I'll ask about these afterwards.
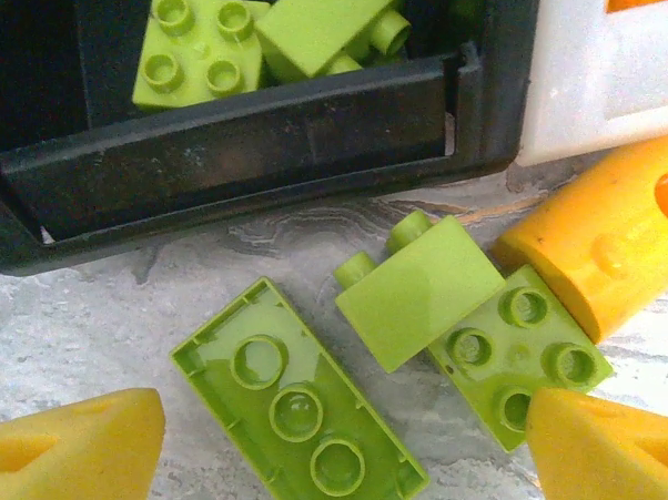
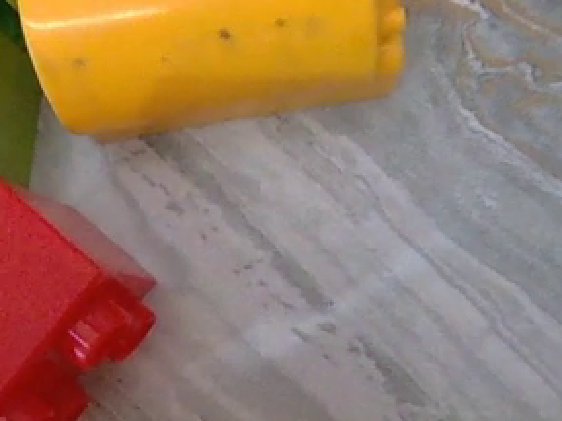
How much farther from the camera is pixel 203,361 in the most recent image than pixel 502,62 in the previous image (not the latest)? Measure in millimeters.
37 mm
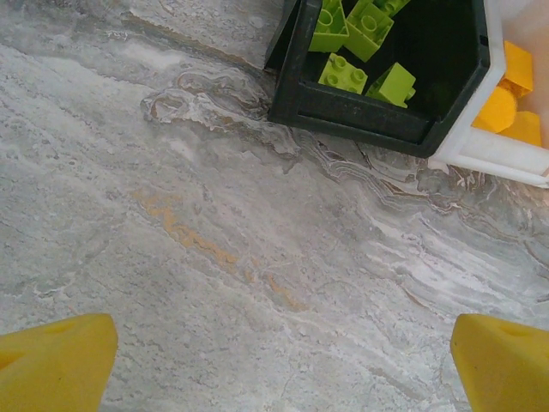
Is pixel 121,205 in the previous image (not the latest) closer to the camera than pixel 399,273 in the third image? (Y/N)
Y
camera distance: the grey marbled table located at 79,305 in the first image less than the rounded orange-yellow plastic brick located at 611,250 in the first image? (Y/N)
N
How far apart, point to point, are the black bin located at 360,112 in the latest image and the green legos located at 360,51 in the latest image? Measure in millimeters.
76 mm
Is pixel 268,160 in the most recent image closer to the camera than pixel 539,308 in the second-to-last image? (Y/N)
N
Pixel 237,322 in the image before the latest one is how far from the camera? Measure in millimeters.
117 mm
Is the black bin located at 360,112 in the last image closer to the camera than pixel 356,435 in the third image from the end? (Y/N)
N
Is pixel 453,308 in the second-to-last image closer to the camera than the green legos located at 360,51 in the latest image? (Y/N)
Y
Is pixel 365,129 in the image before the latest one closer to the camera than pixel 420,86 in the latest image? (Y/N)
Y
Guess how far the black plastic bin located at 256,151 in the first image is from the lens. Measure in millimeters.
90 mm
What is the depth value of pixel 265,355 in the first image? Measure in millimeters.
112 mm
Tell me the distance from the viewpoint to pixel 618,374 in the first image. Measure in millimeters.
116 mm
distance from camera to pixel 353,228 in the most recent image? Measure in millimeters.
235 mm
